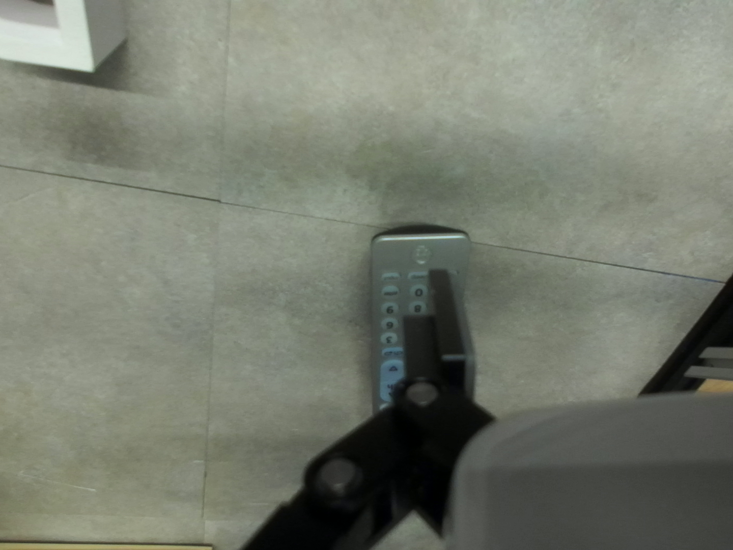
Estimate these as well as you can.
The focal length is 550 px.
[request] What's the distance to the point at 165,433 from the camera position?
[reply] 16 in
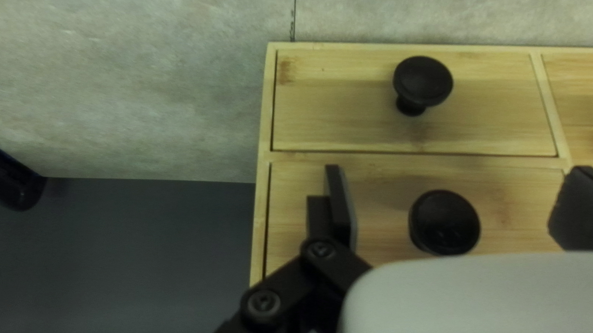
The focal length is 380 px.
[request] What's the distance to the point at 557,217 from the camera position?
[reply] 6 in
